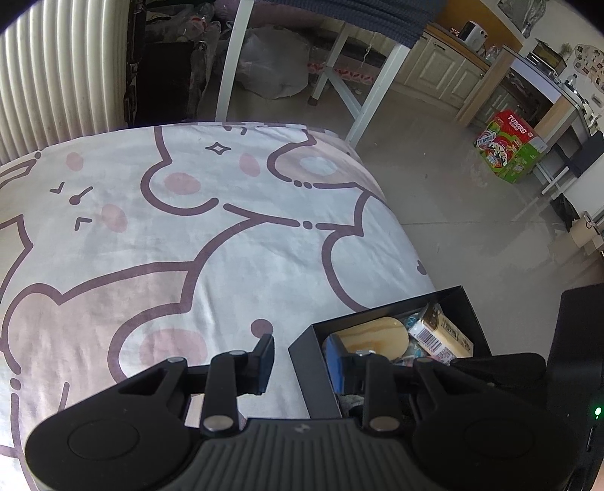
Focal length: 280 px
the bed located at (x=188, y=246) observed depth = 285 millimeters
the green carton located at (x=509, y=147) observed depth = 1135 millimeters
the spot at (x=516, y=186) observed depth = 1382 millimeters
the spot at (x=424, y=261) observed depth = 652 millimeters
